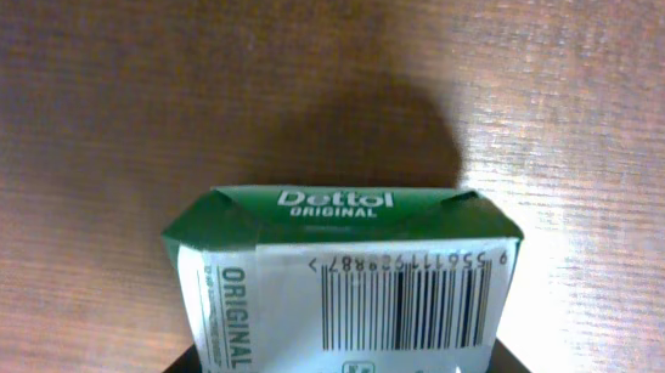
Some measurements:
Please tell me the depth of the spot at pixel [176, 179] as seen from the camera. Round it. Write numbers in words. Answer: three inches
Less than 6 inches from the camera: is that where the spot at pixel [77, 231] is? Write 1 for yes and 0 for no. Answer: 1
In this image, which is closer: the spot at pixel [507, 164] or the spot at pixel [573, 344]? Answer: the spot at pixel [507, 164]
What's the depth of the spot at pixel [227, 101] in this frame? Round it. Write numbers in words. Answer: three inches
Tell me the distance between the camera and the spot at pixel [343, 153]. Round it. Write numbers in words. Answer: three inches
